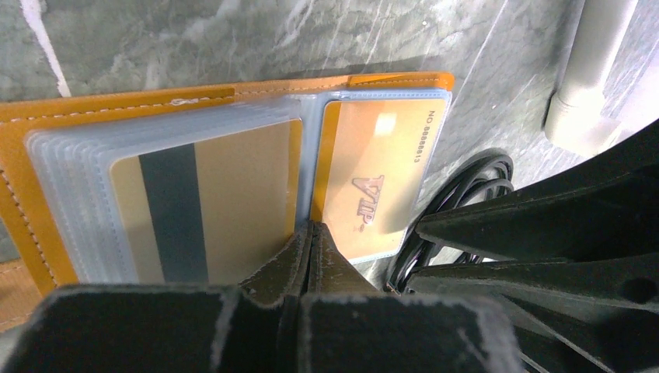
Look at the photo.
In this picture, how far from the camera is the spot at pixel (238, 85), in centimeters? 10.0
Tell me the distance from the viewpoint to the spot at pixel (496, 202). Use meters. 0.156
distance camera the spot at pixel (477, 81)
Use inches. 7.2
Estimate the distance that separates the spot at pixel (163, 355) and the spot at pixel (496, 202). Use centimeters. 15.8
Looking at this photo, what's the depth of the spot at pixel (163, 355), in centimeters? 3.0
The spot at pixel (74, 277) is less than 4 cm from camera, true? no
